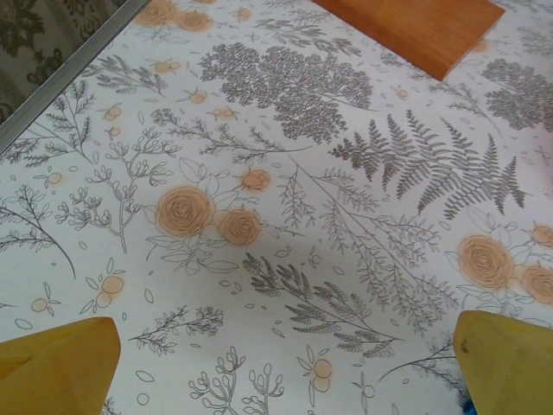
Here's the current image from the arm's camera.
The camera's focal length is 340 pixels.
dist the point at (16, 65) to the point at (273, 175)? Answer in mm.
270

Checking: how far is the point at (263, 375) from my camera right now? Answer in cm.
19.6

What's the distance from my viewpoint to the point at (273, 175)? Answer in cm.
25.6

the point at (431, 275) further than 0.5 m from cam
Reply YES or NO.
NO

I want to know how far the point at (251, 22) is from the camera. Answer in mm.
331

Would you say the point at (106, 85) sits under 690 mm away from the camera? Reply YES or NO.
YES

